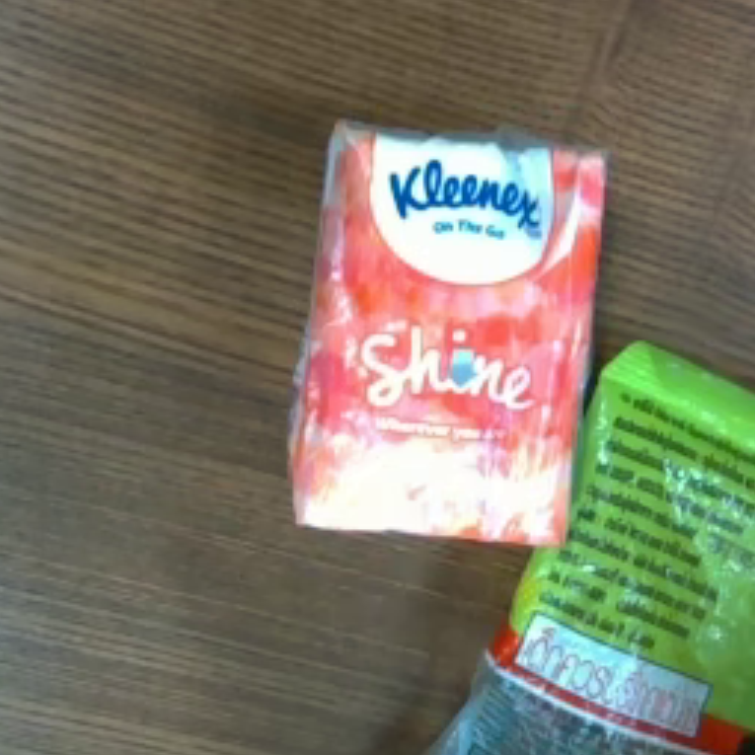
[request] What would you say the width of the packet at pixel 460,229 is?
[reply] approx. 5.1 cm
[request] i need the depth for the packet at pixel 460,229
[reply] approx. 17.0 cm
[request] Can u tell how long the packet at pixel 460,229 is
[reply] approx. 7.3 cm
